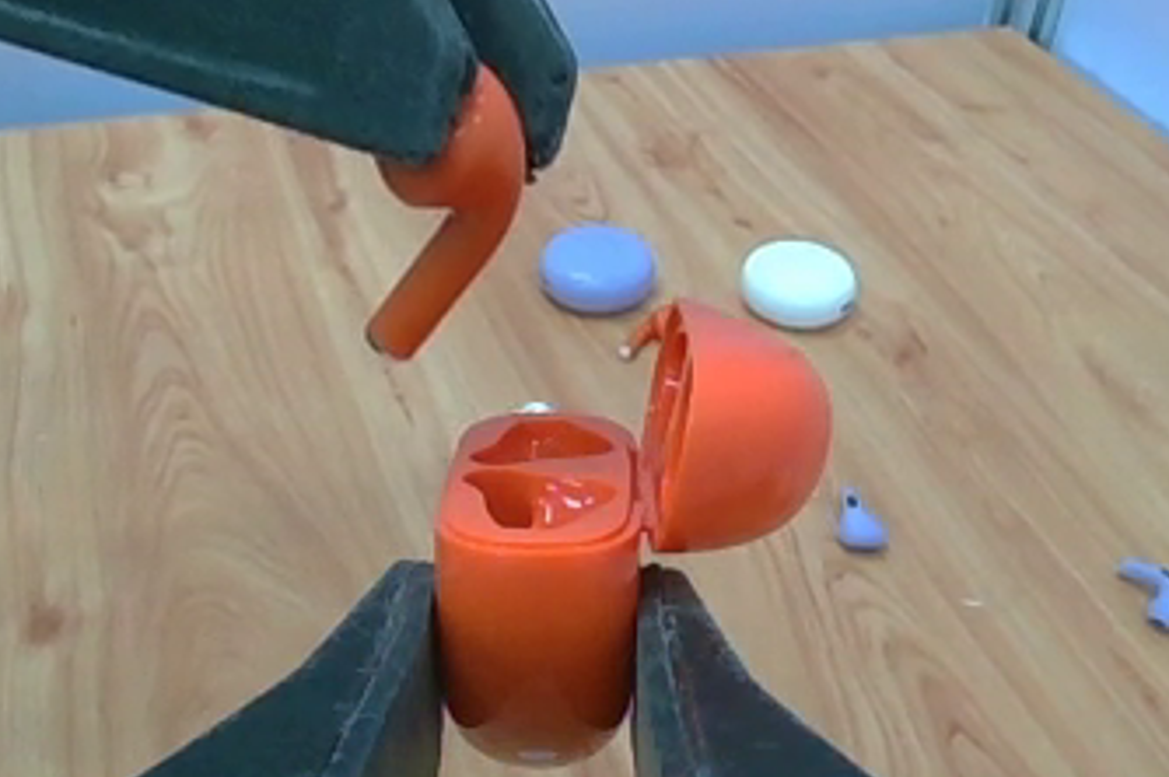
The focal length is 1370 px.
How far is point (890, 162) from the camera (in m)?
0.704
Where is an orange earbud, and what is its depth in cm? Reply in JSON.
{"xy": [481, 166], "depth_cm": 13.2}
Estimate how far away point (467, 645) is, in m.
0.129
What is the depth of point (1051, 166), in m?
0.712
